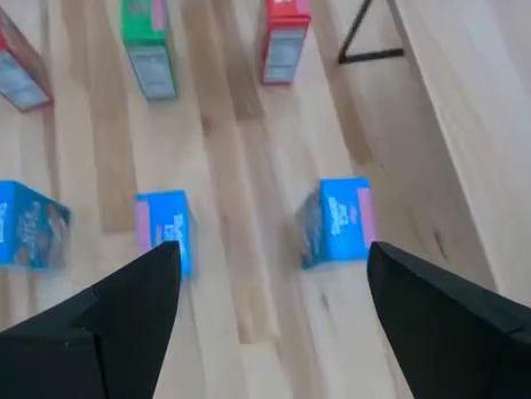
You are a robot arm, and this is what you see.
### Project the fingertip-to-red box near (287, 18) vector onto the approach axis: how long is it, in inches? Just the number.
12.5

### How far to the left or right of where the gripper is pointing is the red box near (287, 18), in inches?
1.4 right

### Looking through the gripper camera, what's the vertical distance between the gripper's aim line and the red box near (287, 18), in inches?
3.6 up

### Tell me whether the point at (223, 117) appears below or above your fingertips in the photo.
above

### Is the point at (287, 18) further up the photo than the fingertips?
yes

